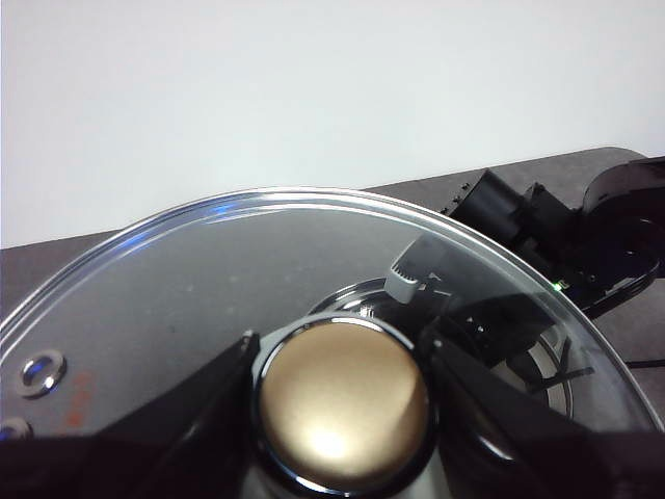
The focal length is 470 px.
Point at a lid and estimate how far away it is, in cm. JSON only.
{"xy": [156, 300], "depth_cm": 18.3}
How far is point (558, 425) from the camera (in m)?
0.080
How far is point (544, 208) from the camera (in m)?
0.354
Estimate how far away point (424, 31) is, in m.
0.799
